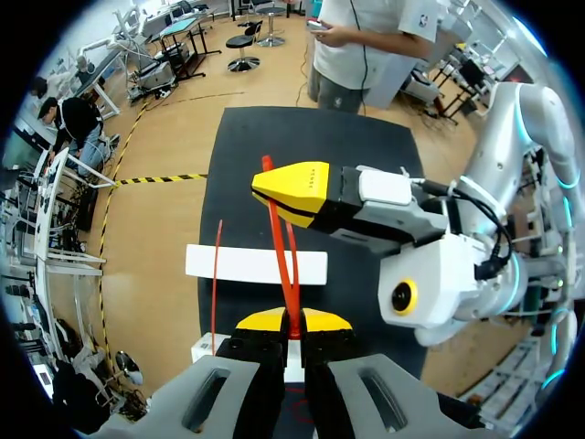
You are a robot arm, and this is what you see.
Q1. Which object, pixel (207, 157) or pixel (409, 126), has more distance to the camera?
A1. pixel (409, 126)

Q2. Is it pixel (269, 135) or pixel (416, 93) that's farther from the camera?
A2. pixel (416, 93)

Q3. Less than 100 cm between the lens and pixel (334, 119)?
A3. Yes.

